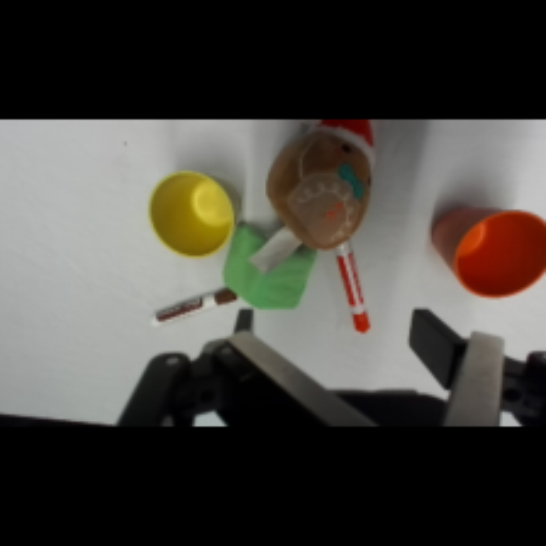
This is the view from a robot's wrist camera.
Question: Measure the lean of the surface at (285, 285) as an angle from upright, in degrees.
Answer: 47 deg

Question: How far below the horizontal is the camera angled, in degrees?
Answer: 69 deg

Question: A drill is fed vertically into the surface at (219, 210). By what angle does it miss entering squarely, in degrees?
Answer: 1 deg

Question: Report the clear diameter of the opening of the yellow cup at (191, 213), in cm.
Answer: 7.2 cm

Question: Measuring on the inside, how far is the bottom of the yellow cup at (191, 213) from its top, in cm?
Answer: 7.4 cm

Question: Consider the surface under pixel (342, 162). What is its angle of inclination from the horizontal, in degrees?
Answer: 35 deg

